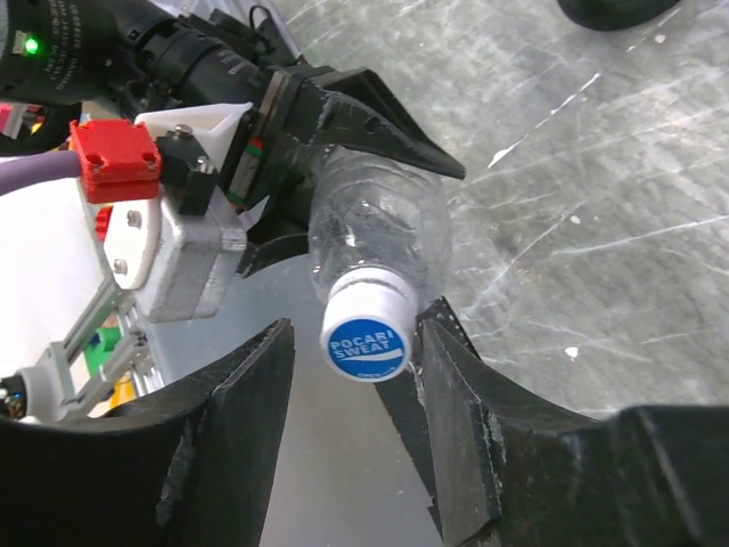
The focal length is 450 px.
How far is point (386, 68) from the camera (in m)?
0.470
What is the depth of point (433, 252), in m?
0.184
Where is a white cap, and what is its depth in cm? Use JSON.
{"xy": [368, 327], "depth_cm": 13.7}
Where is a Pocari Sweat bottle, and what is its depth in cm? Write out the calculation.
Position in the image: (381, 247)
Edges: (312, 264), (448, 264)
Span in the image = 448 - 312 = 136 px
True span ≈ 5.8 cm
Distance from the camera = focal length · true span / span in the image = 450 · 5.8 / 136 = 19.2 cm
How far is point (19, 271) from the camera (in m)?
1.125
